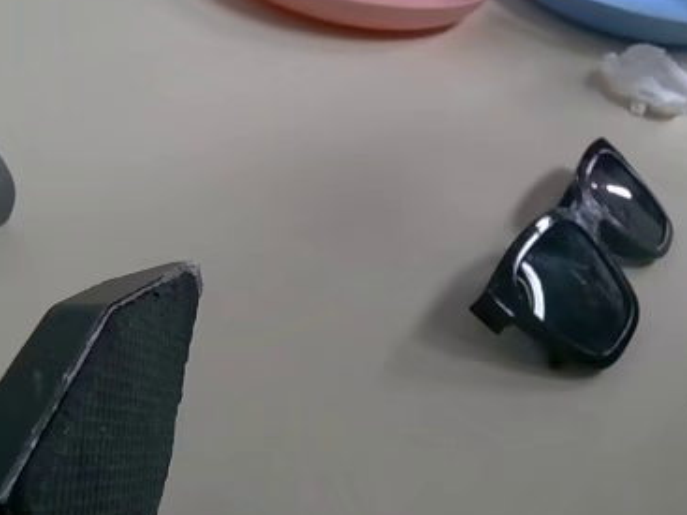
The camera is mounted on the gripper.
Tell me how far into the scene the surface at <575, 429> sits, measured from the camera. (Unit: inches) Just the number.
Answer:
8.5
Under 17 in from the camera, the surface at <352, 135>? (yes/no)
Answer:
Yes
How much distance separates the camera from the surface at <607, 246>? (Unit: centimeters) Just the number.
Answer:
28.1
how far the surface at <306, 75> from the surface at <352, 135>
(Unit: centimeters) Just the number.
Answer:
5.9
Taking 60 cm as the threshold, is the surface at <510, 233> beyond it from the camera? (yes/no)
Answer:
No
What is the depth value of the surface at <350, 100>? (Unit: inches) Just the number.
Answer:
13.8
